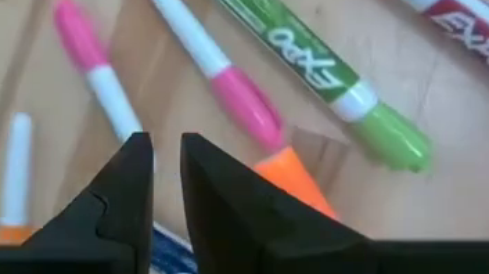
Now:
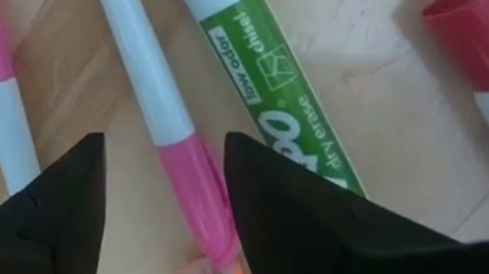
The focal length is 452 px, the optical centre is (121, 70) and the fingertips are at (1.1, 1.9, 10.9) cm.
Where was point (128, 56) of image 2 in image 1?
[177, 29]
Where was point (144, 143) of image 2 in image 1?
[200, 80]
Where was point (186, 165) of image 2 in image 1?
[230, 87]
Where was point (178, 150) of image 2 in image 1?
[223, 78]
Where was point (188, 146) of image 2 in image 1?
[228, 74]
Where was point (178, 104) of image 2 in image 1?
[216, 50]
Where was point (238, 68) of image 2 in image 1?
[246, 11]
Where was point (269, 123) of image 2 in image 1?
[275, 38]
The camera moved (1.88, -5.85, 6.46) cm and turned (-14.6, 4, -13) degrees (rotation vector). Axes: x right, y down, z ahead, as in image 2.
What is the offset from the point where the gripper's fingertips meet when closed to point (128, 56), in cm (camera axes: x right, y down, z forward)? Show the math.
In image 1: (177, 29)
Lens distortion: small
Corrected for the turn = (177, 29) rotated by (14.6, -4, 13) degrees = (169, -80)
Disparity in y = -80 - 56 = -136 px
Pixels from centre = -80 - 70 = -150 px
Depth = (focal length * move down - pixels from centre * move ahead) / disparity = (452 * (-5.85) - (-150) * 6.46) / (-136) = (-2644.2 - (-969)) / (-136) = -1675.2 / (-136) = 12.3 cm
Right of the camera = (x - centre x) * depth / focal length = (128 - 121) * 12.3 / 452 = 0.2 cm
Down from the camera = (y - centre y) * depth / focal length = (56 - 70) * 12.3 / 452 = -0.4 cm
Offset = (right, down, depth) - fingertips = (0.2, -0.4, 12.3) - (1.1, 1.9, 10.9) = (-0.9, -2.3, 1.4) cm
Is that point where the fingertips would close? no
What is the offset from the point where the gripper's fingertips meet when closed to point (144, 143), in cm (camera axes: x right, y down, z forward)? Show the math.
In image 1: (200, 80)
Lens distortion: small
Corrected for the turn = (200, 80) rotated by (14.6, -4, 13) degrees = (178, -21)
Disparity in y = -21 - 143 = -164 px
Pixels from centre = -21 - 70 = -91 px
Depth = (focal length * move down - pixels from centre * move ahead) / disparity = (452 * (-5.85) - (-91) * 6.46) / (-164) = (-2644.2 - (-587.86)) / (-164) = -2056.34 / (-164) = 12.5 cm
Right of the camera = (x - centre x) * depth / focal length = (144 - 121) * 12.5 / 452 = 0.6 cm
Down from the camera = (y - centre y) * depth / focal length = (143 - 70) * 12.5 / 452 = 2.0 cm
Offset = (right, down, depth) - fingertips = (0.6, 2.0, 12.5) - (1.1, 1.9, 10.9) = (-0.5, 0.1, 1.6) cm
Is that point where the fingertips would close? maybe
